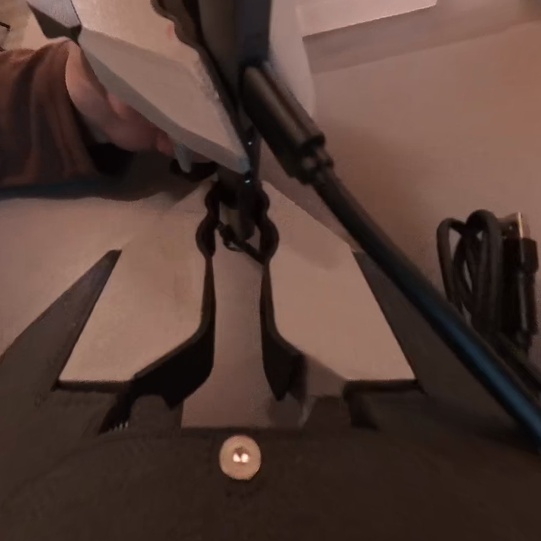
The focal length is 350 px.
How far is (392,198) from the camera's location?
0.677 ft

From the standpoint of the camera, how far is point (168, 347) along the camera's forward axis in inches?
2.79

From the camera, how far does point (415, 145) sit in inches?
8.60

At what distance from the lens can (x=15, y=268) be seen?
0.213 m

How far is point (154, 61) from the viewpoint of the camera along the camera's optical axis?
7.5cm

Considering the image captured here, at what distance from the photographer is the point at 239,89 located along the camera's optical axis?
7.0cm

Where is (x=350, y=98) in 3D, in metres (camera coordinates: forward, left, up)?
(0.239, -0.057, 0.126)

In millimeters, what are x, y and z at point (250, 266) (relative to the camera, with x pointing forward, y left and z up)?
(199, 12, 5)

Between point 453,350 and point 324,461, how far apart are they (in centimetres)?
2.9

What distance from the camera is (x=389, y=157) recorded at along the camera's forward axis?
21.7 centimetres

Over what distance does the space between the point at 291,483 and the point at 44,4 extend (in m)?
0.138

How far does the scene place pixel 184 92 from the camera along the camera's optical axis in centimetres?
7.3

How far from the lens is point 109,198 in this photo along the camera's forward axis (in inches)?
8.90

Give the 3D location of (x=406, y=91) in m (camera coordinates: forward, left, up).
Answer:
(0.236, -0.094, 0.127)
